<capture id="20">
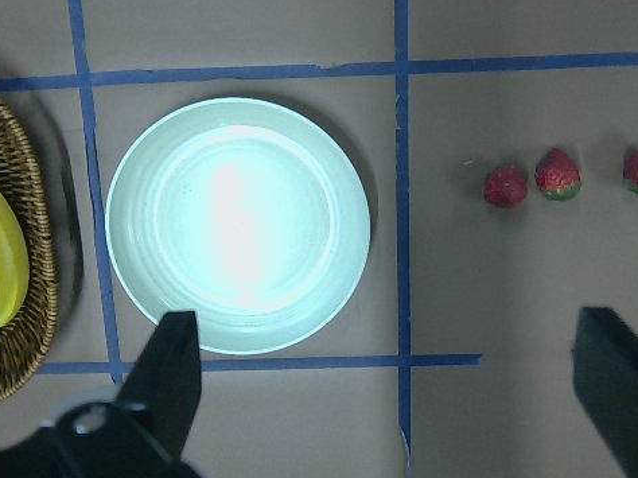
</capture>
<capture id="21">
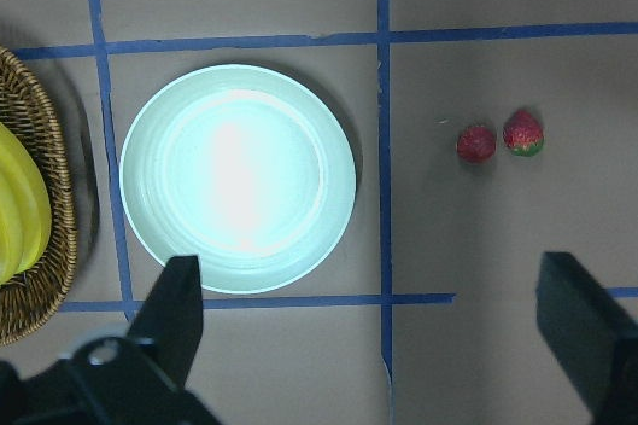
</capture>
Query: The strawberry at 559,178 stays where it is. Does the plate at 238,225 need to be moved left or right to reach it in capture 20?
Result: right
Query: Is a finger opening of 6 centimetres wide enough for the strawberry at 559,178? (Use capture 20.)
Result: yes
